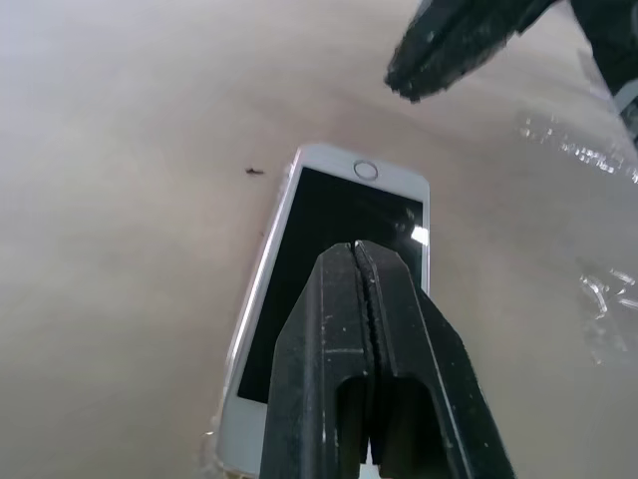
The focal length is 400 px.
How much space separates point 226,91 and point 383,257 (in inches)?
5.41

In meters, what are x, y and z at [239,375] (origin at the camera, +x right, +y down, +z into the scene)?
(-0.021, 0.036, 0.105)

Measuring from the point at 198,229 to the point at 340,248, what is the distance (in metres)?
0.062

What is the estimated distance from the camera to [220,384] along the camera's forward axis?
0.335 ft

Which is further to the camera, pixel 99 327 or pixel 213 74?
pixel 213 74

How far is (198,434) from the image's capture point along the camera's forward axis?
0.093m

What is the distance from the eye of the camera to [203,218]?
0.134 metres

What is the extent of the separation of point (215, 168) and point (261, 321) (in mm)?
66

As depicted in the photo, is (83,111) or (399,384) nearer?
(399,384)

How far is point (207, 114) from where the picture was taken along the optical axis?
0.549ft

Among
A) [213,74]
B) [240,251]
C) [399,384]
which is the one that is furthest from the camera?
[213,74]

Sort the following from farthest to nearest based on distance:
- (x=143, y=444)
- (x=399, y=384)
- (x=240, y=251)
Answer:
(x=240, y=251)
(x=143, y=444)
(x=399, y=384)

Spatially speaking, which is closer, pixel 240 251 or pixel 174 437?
pixel 174 437

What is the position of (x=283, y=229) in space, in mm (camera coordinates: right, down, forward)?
(-12, -4, 136)

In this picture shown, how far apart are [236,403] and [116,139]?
10.7cm

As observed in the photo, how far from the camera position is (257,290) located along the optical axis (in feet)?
0.398

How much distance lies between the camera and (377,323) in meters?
0.064

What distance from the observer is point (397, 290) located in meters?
0.069

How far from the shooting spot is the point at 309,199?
0.477 ft

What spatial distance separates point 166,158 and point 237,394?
91mm

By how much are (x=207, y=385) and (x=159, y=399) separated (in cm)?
1.2

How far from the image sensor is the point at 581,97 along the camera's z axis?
0.282 m

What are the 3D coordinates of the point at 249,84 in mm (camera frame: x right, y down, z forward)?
(-33, -76, 189)
